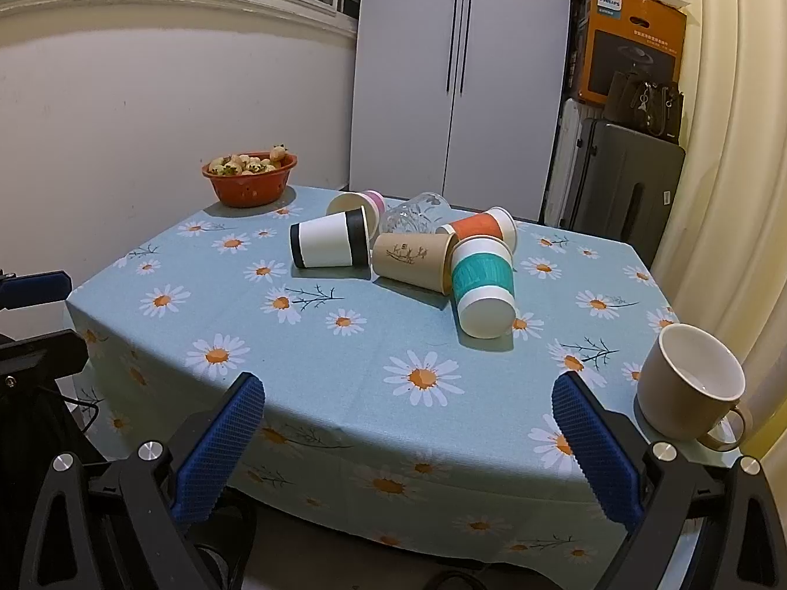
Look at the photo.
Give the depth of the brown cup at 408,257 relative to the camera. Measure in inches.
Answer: It's 15.1 inches away.
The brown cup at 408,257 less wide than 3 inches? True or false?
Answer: True
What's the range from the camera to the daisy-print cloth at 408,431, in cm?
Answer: 24.5 centimeters, roughly.
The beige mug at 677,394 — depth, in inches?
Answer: Looks like 8.1 inches.
